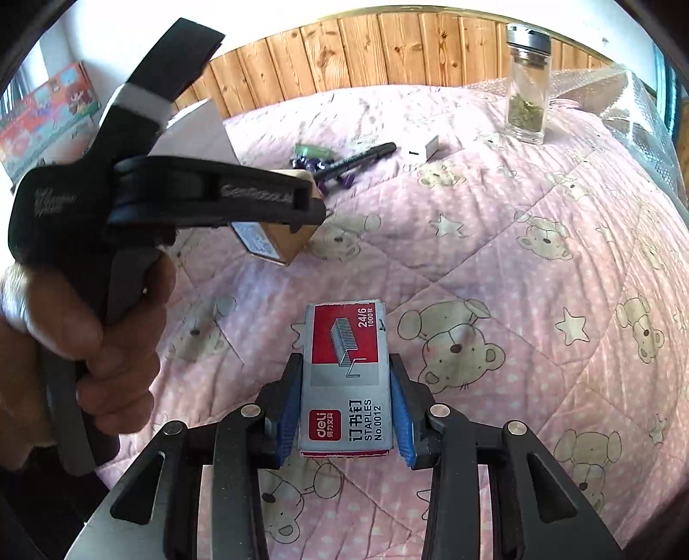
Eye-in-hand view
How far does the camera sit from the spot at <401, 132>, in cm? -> 31.4 cm.
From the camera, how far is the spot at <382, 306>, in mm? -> 121 mm.
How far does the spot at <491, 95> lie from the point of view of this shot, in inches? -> 16.1 in.
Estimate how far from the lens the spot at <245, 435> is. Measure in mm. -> 64 mm.
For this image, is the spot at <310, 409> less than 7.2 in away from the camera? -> Yes.
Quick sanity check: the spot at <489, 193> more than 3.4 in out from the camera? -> Yes.
